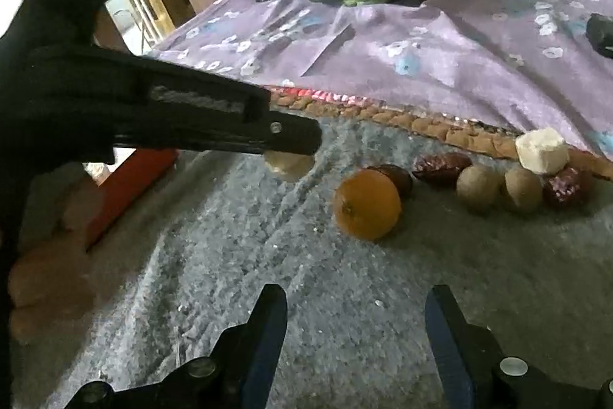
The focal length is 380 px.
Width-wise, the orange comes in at 0.033 m.
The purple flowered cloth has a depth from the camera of 0.269 m.
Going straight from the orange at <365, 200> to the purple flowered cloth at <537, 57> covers 0.212 m.
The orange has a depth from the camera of 0.175 m.
